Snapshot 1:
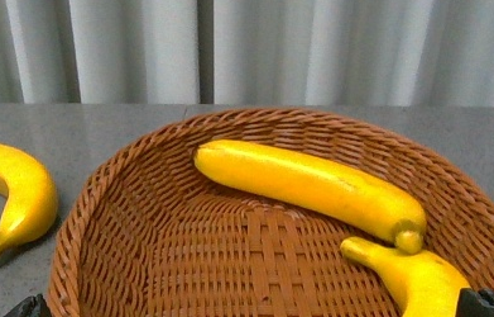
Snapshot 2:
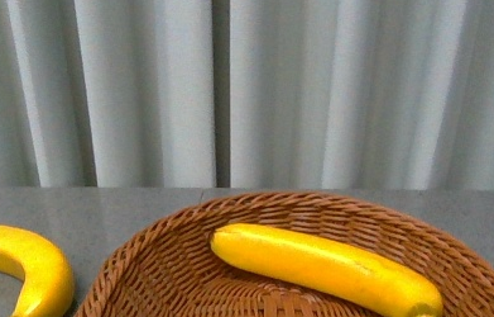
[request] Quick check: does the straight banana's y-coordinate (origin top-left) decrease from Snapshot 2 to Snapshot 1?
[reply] yes
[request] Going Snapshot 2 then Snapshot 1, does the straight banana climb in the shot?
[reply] yes
